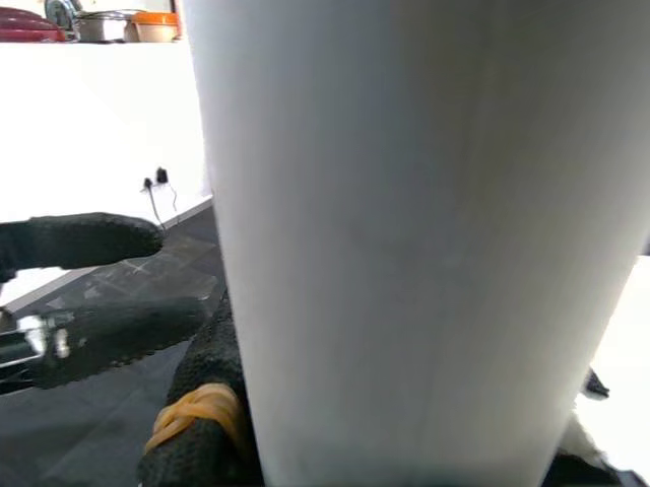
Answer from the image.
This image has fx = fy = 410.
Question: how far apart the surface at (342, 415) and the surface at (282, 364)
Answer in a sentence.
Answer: It comes to 0.4 inches.

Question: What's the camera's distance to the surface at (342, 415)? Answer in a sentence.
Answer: It's 2.2 inches away.

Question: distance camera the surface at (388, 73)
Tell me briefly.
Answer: Maybe 1.5 inches.

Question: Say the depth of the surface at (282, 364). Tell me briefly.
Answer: About 2.2 inches from the camera.

